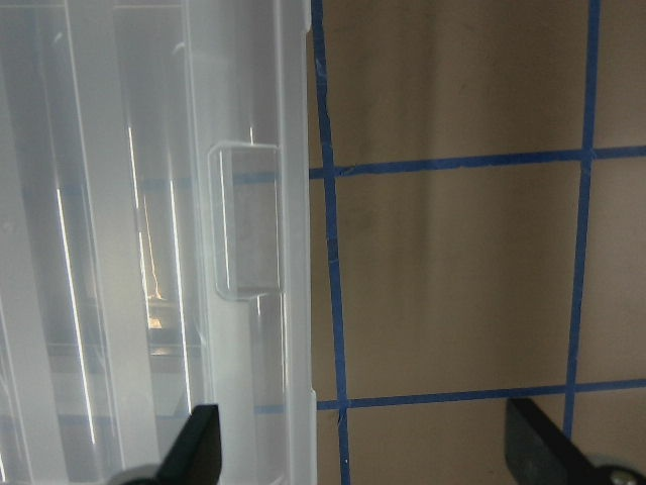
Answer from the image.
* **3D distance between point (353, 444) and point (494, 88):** 37.8cm.
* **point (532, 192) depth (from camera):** 43.6cm.
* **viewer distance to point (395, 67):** 40.8cm.
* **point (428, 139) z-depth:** 42.3cm.
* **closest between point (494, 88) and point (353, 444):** Point (494, 88).
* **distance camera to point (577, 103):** 41.7cm.
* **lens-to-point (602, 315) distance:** 46.6cm.
